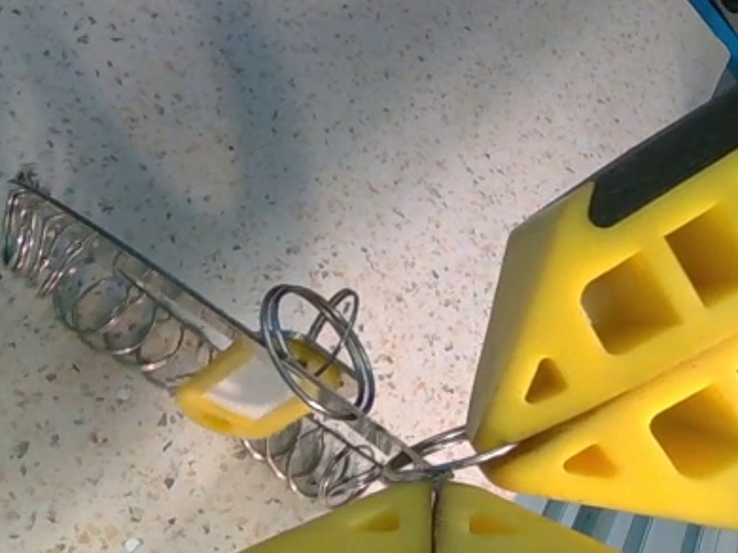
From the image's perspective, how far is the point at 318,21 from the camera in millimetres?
327

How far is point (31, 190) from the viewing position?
8.86 inches

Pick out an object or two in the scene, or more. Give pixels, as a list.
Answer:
- coil-edged keyring (103,292)

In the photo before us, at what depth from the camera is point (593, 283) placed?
101 millimetres

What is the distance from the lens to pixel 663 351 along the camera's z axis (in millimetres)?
90

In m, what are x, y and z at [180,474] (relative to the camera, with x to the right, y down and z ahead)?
(-0.054, 0.057, 0.217)

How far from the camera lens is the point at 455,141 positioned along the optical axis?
13.60 inches

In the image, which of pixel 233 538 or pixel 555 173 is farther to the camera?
pixel 555 173

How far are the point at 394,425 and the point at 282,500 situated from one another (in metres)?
0.05

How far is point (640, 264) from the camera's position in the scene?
0.09 meters

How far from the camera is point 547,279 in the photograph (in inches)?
3.63

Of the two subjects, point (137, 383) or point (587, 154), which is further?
point (587, 154)

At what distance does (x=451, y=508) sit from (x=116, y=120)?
21.0cm

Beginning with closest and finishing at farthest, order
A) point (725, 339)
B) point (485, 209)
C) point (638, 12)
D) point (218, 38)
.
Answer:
point (725, 339) → point (218, 38) → point (485, 209) → point (638, 12)

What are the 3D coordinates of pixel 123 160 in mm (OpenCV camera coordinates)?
(-80, -39, 248)

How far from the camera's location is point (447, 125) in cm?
34.6

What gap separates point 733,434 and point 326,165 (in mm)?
223

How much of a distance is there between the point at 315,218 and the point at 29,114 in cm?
10.1
